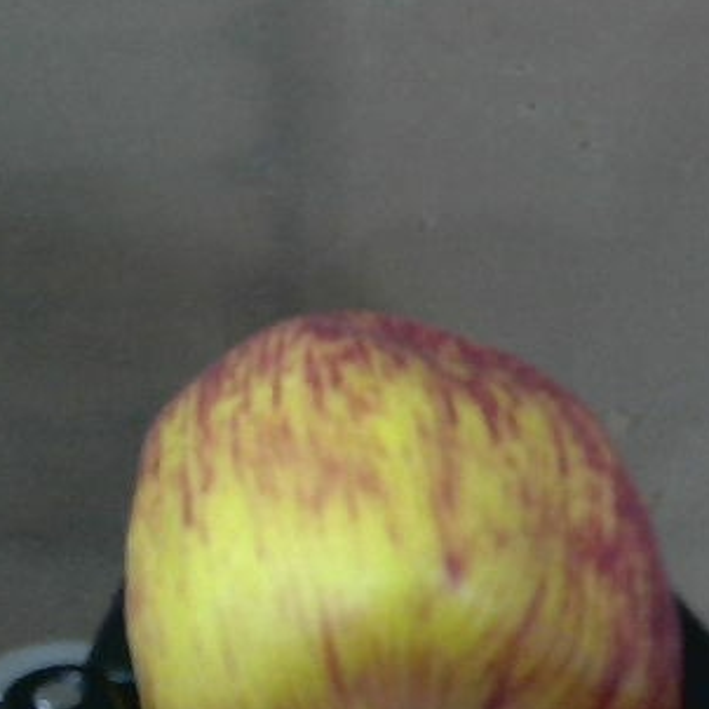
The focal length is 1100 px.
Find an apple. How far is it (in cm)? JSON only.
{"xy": [400, 585], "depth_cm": 10.2}
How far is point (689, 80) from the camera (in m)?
0.158
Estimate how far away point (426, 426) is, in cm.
11.1
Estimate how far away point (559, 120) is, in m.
0.159
